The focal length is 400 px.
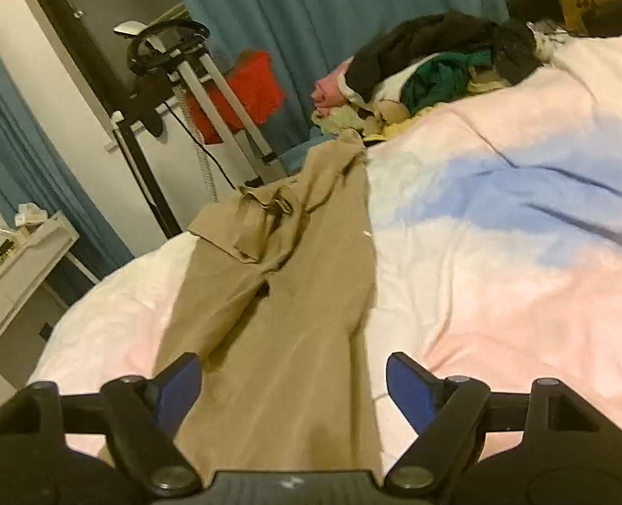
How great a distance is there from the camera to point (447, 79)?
1.03m

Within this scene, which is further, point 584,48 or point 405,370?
point 584,48

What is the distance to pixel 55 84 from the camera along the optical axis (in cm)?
150.6

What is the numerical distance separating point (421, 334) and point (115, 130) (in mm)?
1168

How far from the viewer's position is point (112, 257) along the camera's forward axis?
1.87 m

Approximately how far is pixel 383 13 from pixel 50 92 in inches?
59.29

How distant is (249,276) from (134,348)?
0.18m

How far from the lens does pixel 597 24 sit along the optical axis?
0.73 metres

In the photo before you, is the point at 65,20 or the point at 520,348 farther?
the point at 65,20

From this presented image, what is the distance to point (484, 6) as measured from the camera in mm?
1238

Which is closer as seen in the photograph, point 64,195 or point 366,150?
point 366,150

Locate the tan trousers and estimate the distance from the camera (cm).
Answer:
(287,274), 42.2 cm

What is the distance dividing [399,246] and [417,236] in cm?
2.0

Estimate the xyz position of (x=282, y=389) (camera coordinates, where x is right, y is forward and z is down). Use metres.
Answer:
(-0.021, 0.298, 0.104)

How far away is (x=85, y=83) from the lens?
1.58 metres

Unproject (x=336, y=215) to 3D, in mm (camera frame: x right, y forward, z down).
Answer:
(28, 451, -40)

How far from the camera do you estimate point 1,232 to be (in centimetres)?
150.6

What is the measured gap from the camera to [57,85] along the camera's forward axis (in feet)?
4.95
